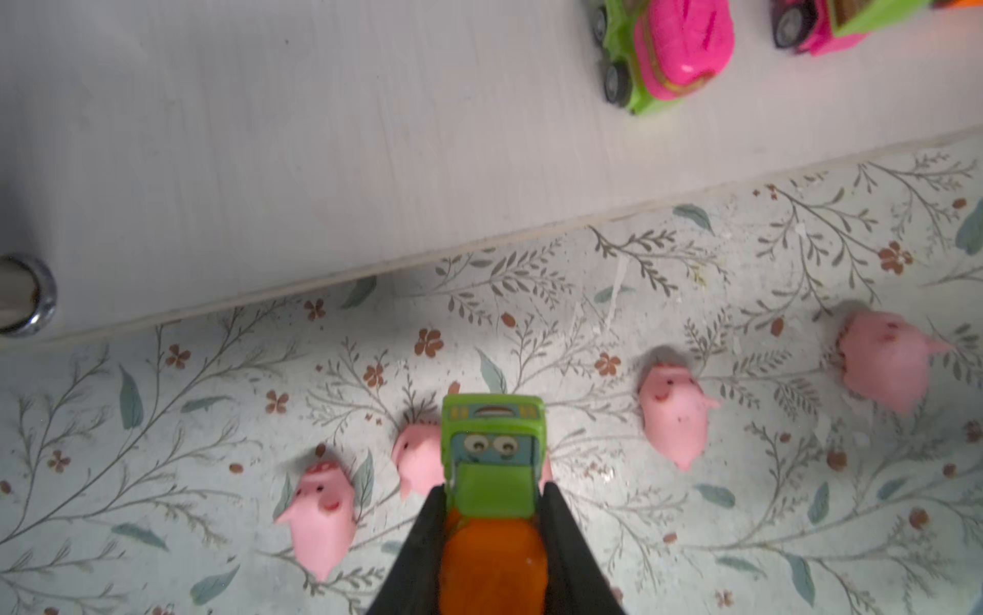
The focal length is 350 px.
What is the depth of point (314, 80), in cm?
13.7
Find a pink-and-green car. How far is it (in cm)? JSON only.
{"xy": [667, 41], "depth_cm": 10.4}
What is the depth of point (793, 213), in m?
0.204
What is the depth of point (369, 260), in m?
0.136
